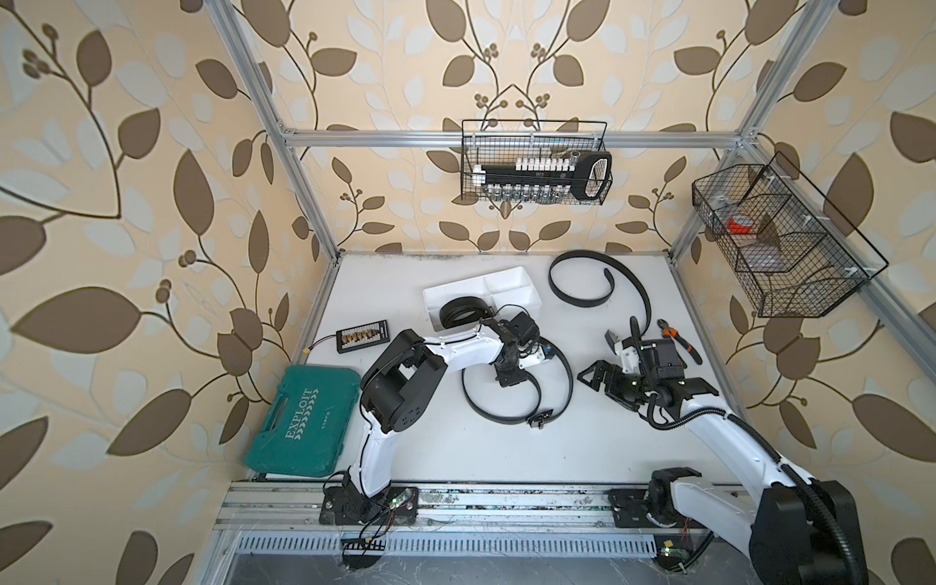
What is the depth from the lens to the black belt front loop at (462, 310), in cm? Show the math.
True size ~ 13.8 cm
Edge pixels: (438, 318), (485, 302)
Size in the image = sqrt((485 - 438)**2 + (318 - 302)**2) = 50 px
Focal length ~ 360 px
Depth = focal length * true size / size in the image = 360 * 13.8 / 50 = 99.4 cm
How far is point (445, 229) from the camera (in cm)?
119.1
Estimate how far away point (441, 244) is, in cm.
122.5
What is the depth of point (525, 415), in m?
0.869
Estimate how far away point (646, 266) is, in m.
1.190
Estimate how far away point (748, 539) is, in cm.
47.3
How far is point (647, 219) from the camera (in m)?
1.153
